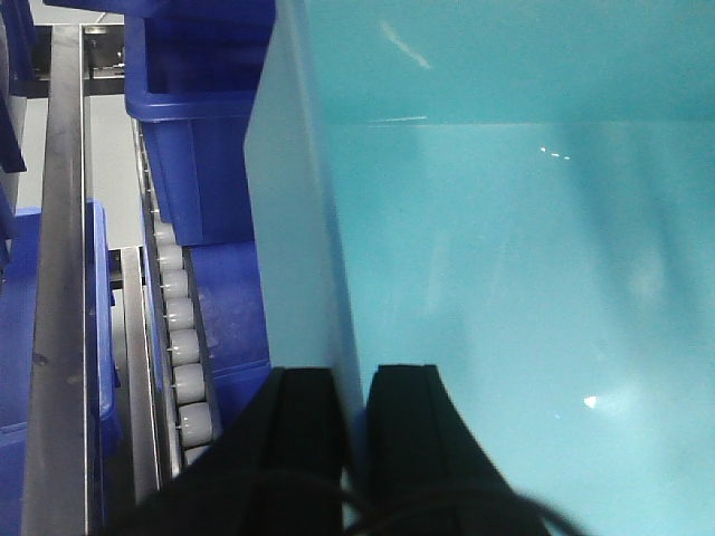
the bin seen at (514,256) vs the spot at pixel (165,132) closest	the bin seen at (514,256)
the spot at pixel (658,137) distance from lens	11.0 in
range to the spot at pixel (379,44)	8.3 in
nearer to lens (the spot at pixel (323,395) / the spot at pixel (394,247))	the spot at pixel (323,395)
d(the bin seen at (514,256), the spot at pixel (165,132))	11.9 in
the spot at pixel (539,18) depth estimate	8.8 in
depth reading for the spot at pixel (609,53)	9.6 in
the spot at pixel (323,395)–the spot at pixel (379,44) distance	6.0 in
